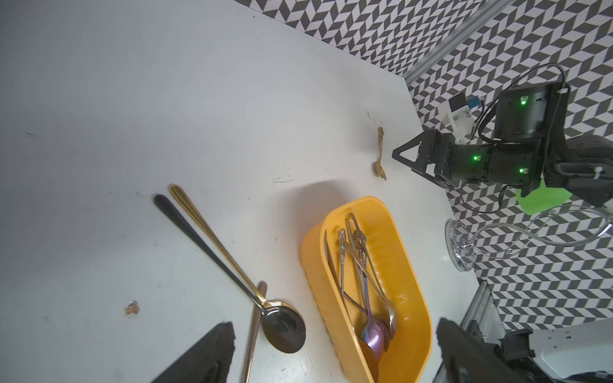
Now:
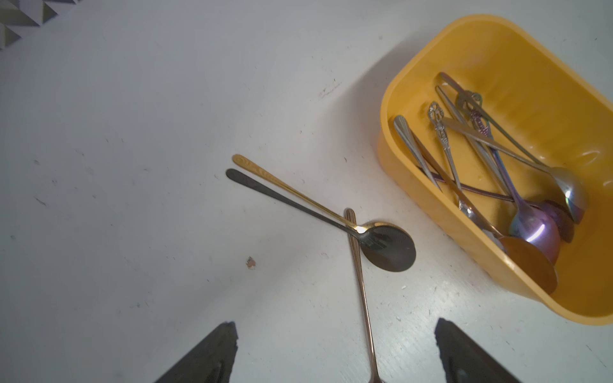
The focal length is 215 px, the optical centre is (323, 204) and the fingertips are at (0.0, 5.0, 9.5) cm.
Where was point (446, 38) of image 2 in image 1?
[363, 201]
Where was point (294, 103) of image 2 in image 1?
[252, 173]
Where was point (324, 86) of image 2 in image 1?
[280, 175]
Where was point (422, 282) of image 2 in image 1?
[298, 367]
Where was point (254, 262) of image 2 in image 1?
[137, 309]
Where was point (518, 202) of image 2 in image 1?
[369, 316]
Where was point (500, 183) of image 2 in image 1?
[363, 299]
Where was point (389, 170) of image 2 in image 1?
[305, 263]
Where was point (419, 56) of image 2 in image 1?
[349, 204]
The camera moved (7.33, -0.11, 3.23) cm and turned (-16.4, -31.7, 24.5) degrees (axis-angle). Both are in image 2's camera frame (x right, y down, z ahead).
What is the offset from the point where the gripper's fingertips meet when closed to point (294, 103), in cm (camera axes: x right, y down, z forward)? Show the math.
Match in image 1: (252, 173)
Lens distortion: small
Corrected for the turn = (252, 173) rotated by (16.4, 31.7, -24.5) degrees = (350, 117)
Parallax in x = 350 - 294 = 56 px
Pixels from centre = 350 - 323 = 27 px
Depth = (focal length · move right - pixels from centre · move ahead) / parallax = (215 · 7.33 - 27 · 3.23) / 56 = (1575.95 - 87.21) / 56 = 1488.74 / 56 = 26.6 cm
Right of the camera ≈ -3.6 cm
Down from the camera ≈ -11.8 cm
Offset = (right, down, depth) - fingertips = (-3.6, -11.8, 26.6) - (0.0, 5.0, 9.5) = (-3.6, -16.8, 17.1) cm
Would closing now pinch that exact spot? no
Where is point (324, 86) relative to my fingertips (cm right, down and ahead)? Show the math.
Match in image 1: (280, 175)
Lens distortion: small
Corrected for the turn = (280, 175) rotated by (16.4, 31.7, -24.5) degrees = (377, 103)
Parallax in x = 377 - 324 = 53 px
Pixels from centre = 377 - 323 = 54 px
Depth = (focal length · move right - pixels from centre · move ahead) / parallax = (215 · 7.33 - 54 · 3.23) / 53 = (1575.95 - 174.42) / 53 = 1401.53 / 53 = 26.4 cm
Right of the camera ≈ 0.2 cm
Down from the camera ≈ -13.7 cm
Offset = (right, down, depth) - fingertips = (0.2, -13.7, 26.4) - (0.0, 5.0, 9.5) = (0.2, -18.7, 16.9) cm
Would closing now pinch that exact spot? no
